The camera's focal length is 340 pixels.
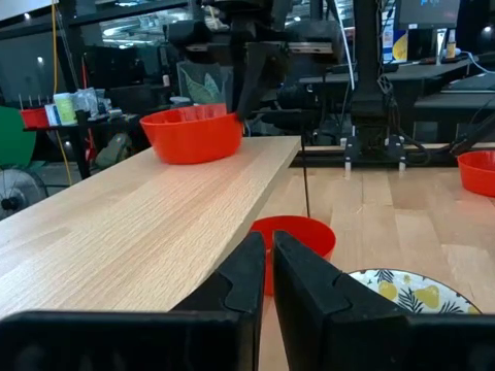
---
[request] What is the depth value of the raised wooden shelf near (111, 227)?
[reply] 9.4 in.
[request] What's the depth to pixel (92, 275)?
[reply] 7.3 in.
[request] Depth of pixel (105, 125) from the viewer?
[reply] 109.9 in.
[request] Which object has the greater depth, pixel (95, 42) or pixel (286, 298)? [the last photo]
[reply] Pixel (95, 42).
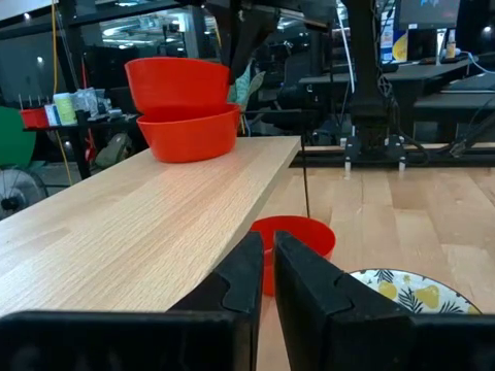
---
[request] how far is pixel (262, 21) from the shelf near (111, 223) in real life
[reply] 9.9 in.
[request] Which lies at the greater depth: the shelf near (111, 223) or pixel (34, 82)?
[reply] Pixel (34, 82).
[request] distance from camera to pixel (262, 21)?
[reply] 13.7 in.
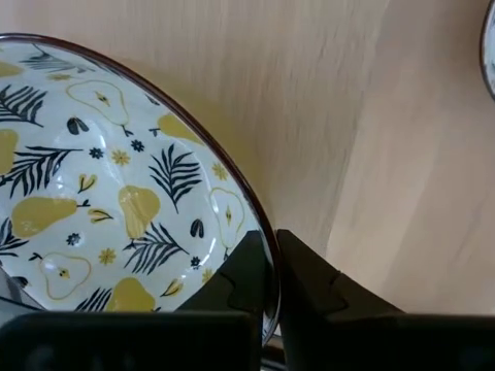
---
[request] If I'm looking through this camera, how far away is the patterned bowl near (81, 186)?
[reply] 5.9 in.
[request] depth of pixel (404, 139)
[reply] 10.9 in.
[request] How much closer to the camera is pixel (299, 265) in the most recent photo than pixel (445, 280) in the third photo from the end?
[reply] 11.5 in.
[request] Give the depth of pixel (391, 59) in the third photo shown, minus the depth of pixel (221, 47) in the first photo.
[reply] -4.0 in.
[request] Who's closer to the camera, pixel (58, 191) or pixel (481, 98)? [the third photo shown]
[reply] Pixel (58, 191).
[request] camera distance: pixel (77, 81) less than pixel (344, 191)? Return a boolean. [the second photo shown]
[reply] False
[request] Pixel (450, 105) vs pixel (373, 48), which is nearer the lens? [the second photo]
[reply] Pixel (373, 48).
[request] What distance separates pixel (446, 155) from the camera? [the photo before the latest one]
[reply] 27.5 in.
